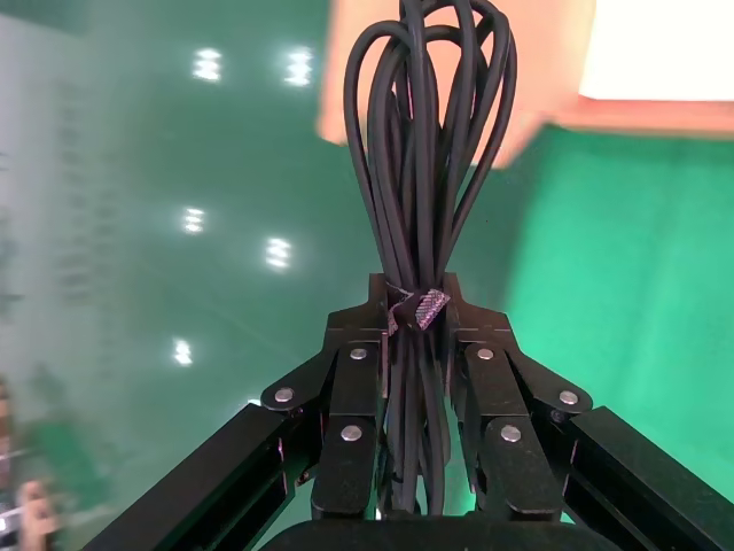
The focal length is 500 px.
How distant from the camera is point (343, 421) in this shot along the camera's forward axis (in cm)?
9.8

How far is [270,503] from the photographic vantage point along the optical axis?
0.326 feet

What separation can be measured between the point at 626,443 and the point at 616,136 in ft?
1.012

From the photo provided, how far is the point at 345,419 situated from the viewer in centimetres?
9.8

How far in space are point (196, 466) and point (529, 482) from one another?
0.058m

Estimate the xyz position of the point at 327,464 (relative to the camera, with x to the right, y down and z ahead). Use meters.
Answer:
(-0.007, 0.033, 0.087)

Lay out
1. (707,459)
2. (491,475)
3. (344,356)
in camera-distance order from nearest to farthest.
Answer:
1. (491,475)
2. (344,356)
3. (707,459)

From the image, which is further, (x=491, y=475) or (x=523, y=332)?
(x=523, y=332)

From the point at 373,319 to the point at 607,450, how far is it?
0.226 feet

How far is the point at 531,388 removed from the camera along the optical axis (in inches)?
4.28

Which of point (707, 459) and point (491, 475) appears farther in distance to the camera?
point (707, 459)

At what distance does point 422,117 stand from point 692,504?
107 mm

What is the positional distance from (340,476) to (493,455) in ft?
0.091

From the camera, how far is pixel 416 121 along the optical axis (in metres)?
0.139

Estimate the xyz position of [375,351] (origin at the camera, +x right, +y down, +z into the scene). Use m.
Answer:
(0.002, 0.019, 0.123)

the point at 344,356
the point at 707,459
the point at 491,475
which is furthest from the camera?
the point at 707,459

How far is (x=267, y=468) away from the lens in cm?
9.7

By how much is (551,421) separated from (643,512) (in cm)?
2.4

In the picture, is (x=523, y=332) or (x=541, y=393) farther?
(x=523, y=332)

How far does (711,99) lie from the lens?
0.992 ft

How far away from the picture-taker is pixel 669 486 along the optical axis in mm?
82

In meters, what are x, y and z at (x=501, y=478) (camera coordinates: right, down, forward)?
(0.023, 0.034, 0.083)

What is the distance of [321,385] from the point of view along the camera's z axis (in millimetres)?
113
